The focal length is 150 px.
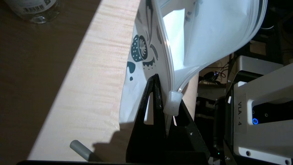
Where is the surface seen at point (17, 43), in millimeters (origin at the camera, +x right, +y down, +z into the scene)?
(-196, -62, 223)

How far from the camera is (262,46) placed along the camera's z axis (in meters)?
0.481

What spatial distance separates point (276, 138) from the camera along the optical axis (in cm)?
26.7

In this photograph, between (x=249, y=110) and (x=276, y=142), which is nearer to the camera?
(x=276, y=142)

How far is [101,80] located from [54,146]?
103 millimetres

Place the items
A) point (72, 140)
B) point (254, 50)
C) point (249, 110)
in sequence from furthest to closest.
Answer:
1. point (254, 50)
2. point (249, 110)
3. point (72, 140)

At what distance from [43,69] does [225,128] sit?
46.3 centimetres

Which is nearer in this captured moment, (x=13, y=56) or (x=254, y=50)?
(x=13, y=56)

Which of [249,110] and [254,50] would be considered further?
[254,50]

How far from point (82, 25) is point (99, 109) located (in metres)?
0.147

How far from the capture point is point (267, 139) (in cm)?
28.4

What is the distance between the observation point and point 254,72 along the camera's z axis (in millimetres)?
427

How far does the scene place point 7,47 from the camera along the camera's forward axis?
0.219 m

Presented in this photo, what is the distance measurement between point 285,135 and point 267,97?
98mm

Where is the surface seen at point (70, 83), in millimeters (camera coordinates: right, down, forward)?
(-111, -1, 214)

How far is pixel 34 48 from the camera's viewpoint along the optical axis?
0.224 metres

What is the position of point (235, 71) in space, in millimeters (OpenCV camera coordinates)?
(264, -37, 440)

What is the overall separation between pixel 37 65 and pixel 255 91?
0.437 meters

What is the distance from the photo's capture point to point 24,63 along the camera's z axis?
21.4cm

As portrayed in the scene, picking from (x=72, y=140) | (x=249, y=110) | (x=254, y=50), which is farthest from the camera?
(x=254, y=50)

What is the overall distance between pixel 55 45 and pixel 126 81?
0.408 feet

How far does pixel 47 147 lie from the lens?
183 mm

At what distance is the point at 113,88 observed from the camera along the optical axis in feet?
0.724
